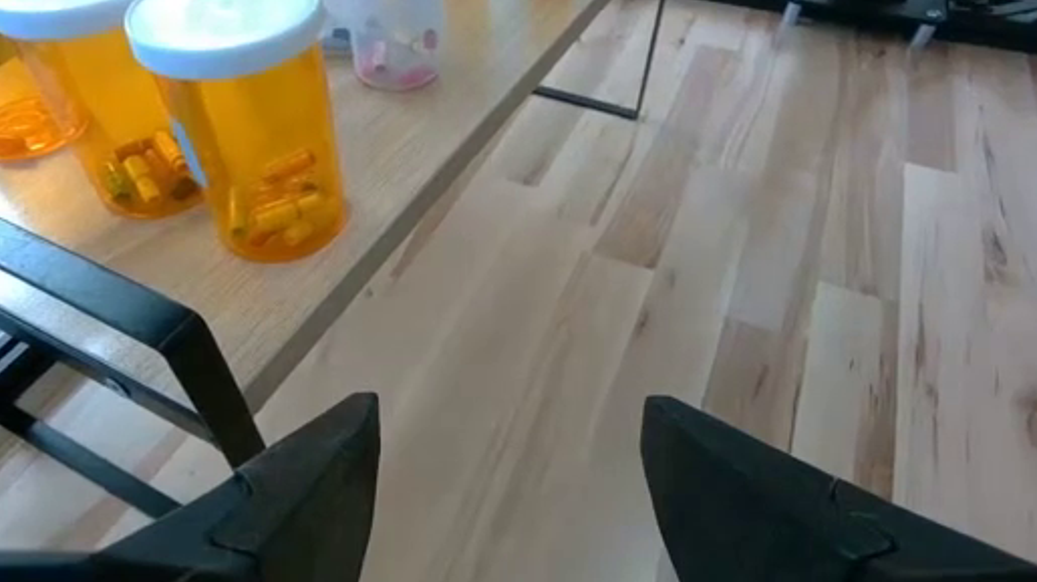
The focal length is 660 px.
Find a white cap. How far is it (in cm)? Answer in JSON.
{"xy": [228, 19], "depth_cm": 14.4}
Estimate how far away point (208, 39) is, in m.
0.138
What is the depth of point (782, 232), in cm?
40.6
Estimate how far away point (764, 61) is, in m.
0.546
